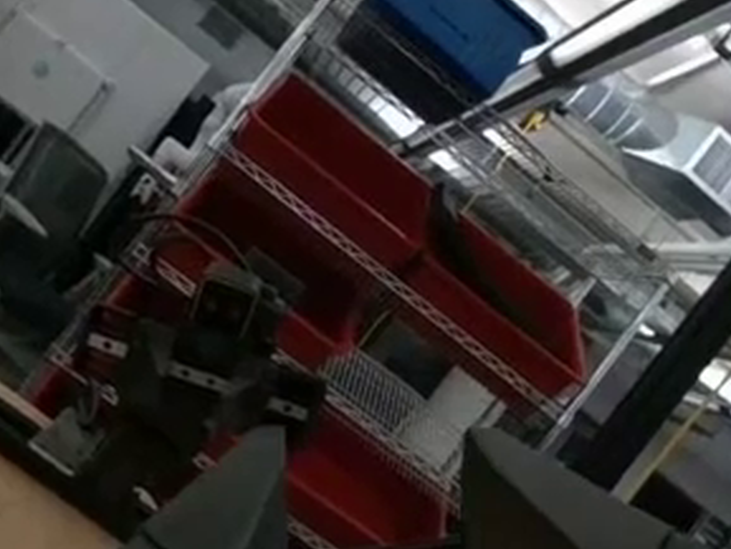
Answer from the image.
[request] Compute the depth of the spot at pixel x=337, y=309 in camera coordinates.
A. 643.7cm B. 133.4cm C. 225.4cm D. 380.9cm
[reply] C
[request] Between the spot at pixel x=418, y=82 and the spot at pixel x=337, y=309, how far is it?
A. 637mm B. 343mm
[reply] A
